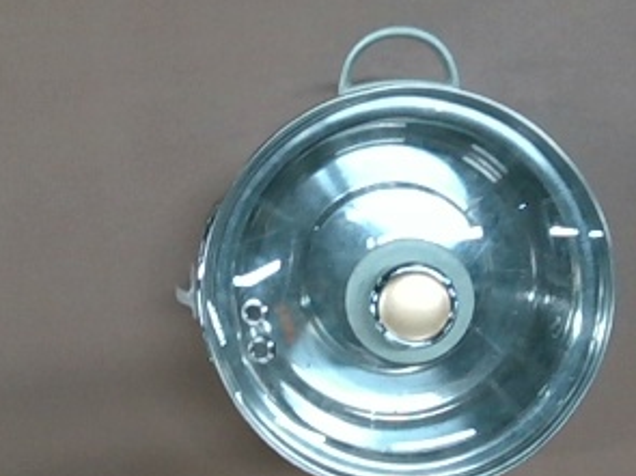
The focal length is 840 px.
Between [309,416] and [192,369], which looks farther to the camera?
[192,369]

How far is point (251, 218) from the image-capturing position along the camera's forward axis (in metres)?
0.525

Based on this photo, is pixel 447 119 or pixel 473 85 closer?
pixel 447 119

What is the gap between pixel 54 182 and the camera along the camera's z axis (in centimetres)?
61.9

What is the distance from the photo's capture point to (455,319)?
1.447 feet

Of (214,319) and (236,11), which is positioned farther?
(236,11)

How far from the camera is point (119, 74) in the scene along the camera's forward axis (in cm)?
61.3

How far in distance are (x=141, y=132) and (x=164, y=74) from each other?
46 millimetres

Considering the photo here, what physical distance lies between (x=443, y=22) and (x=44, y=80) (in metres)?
0.292

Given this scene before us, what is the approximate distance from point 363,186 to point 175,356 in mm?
191

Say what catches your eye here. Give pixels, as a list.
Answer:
- glass lid (404, 306)

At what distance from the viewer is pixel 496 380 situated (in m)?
0.548

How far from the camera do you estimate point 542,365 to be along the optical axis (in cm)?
52.3

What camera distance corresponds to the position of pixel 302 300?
559 millimetres

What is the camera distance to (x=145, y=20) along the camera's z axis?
0.611 m

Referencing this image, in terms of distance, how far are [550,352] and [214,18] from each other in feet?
1.087

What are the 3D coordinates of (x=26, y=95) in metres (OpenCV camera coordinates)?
(-0.212, -0.104, 0.616)

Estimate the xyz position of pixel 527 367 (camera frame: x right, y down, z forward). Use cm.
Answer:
(13.5, 8.4, 53.3)
